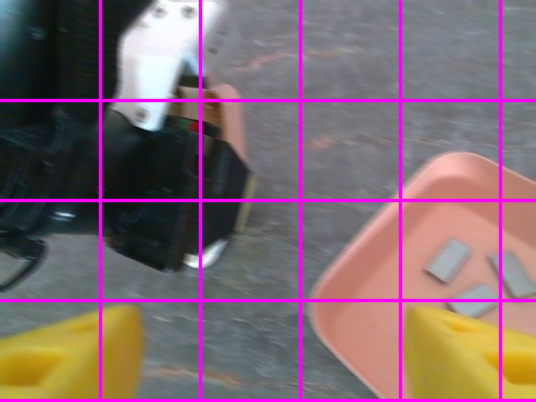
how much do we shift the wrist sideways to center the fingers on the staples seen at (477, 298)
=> right 0.108 m
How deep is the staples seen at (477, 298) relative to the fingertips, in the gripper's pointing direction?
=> 0.097 m
